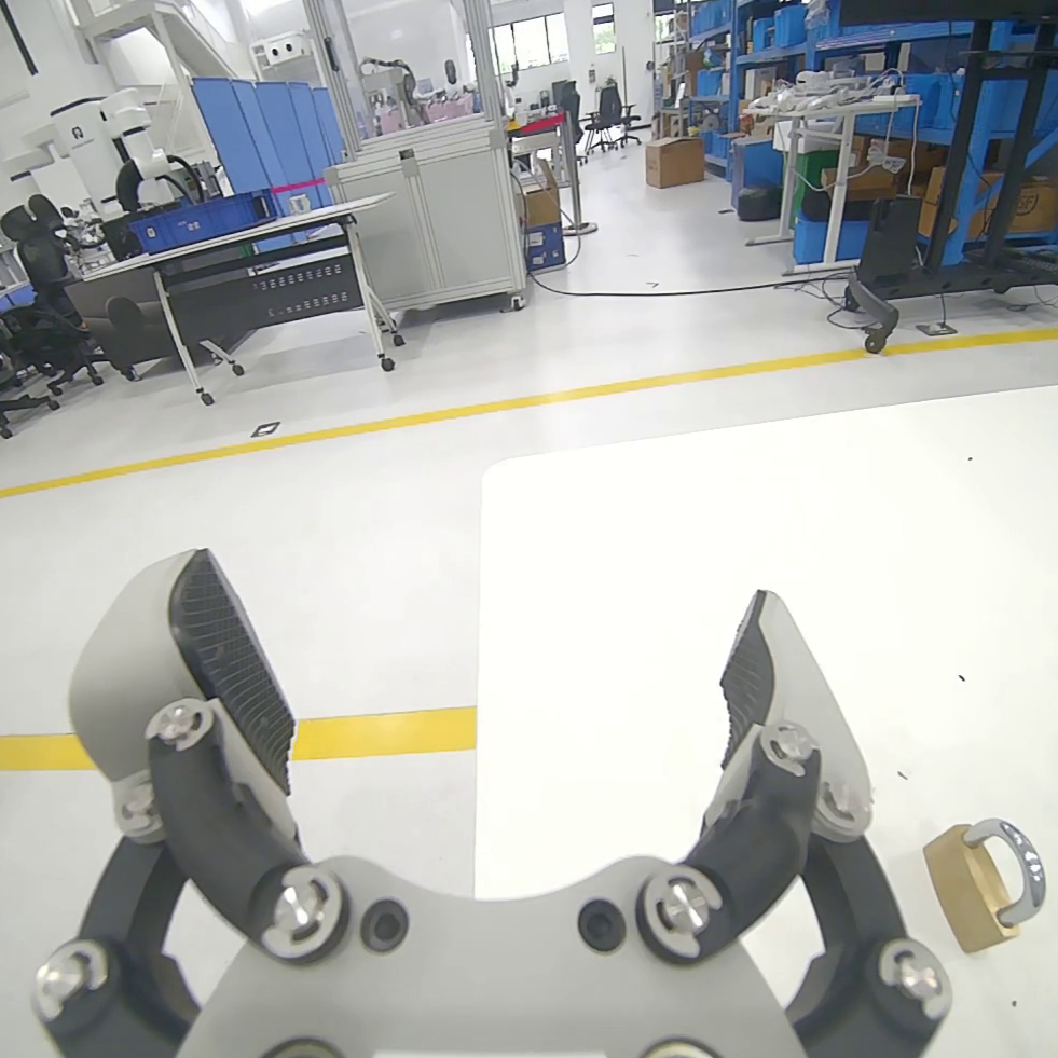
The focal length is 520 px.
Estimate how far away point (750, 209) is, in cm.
339.0
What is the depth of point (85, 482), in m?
2.35
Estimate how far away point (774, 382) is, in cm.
190.2
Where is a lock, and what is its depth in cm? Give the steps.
Pixel: (979, 887)
Edges: (967, 824), (1013, 938)
Apparent size = sqrt((1013 - 967)^2 + (938 - 824)^2) = 123 px
Real size: about 4.7 cm
Depth = focal length * real size / apparent size = 520 * 4.7 / 123 = 19.9 cm
